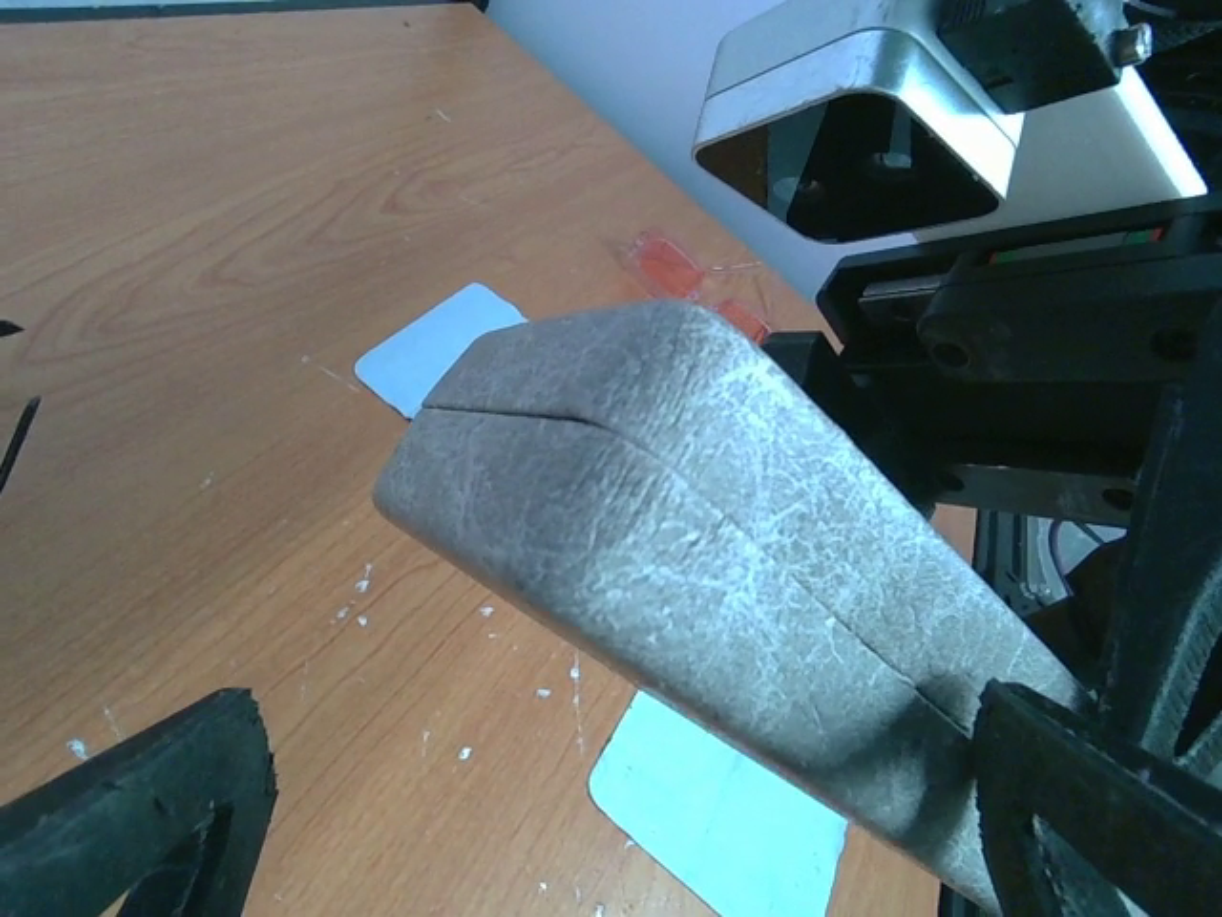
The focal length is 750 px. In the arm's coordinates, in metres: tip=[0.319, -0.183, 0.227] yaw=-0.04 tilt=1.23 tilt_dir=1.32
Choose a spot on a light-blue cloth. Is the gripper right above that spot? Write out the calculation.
Light-blue cloth: pixel (745, 839)
Where the gripper would land: (615, 734)
Offset right in the image ≈ 0.202 m
Offset up in the image ≈ 0.069 m (measured in the arm's xy plane; from this camera angle, the point appears below the landing spot)
Image right, in the arm's axes = (cos(yaw), sin(yaw)) = (cos(-0.04), sin(-0.04)) = (0.999, -0.040)
Image up, in the arm's axes = (-sin(yaw), cos(yaw)) = (0.040, 0.999)
Move = offset right × image right + offset up × image up = 0.202 × (0.999, -0.040) + 0.069 × (0.040, 0.999) = (0.205, 0.061) m
New position = tip + move = (0.319, -0.183) + (0.205, 0.061) = (0.524, -0.122) m
Length of the move = √(0.205² + 0.061²) = 0.214 m
Lined up (within 0.02 m)? 0.214 ≥ 0.02, so no
